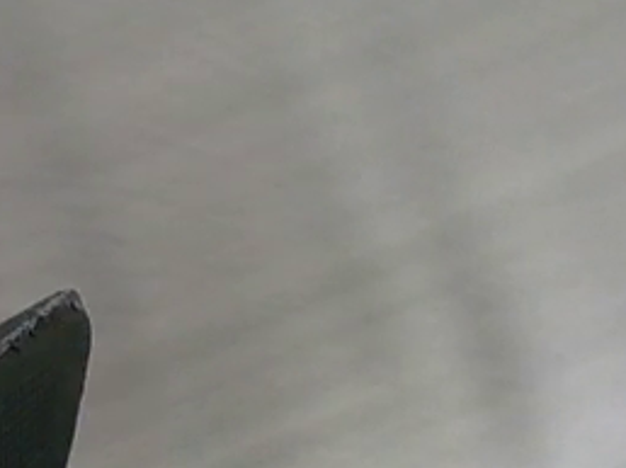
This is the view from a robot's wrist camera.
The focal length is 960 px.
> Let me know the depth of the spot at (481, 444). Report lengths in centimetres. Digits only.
30.2
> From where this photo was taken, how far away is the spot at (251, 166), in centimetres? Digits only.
32.3
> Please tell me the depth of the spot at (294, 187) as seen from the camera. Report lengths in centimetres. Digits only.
32.0
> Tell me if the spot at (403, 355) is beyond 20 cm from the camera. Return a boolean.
True
